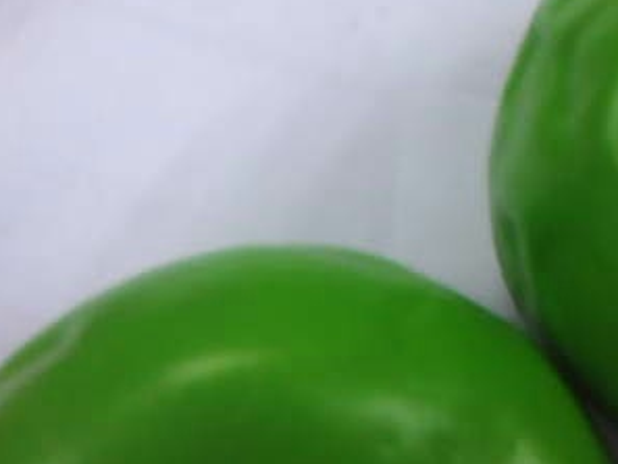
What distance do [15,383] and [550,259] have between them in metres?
0.06

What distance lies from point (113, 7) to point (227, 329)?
9.8 centimetres

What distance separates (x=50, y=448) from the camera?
85 millimetres

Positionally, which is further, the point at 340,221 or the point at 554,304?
the point at 340,221

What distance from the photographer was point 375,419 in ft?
0.28

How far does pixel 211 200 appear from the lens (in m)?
0.16

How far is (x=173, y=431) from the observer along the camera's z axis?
85 mm

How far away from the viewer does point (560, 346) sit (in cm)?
10.6

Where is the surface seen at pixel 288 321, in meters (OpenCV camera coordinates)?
(-0.002, 0.008, 0.090)

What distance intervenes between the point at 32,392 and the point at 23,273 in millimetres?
79

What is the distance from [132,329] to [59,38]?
0.09m

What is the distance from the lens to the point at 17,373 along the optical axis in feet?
0.31

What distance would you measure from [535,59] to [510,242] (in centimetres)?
2.2

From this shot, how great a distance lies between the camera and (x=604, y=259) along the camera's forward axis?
0.09 meters

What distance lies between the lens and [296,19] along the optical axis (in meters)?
0.17

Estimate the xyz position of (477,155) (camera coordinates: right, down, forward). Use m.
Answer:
(0.028, -0.013, 0.157)

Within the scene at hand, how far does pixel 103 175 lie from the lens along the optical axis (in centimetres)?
16.6

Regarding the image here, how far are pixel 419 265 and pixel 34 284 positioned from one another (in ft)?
0.21

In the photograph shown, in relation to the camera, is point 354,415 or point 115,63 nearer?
point 354,415

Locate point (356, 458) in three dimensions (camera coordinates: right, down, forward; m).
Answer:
(0.004, 0.020, 0.086)

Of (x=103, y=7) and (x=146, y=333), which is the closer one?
(x=146, y=333)
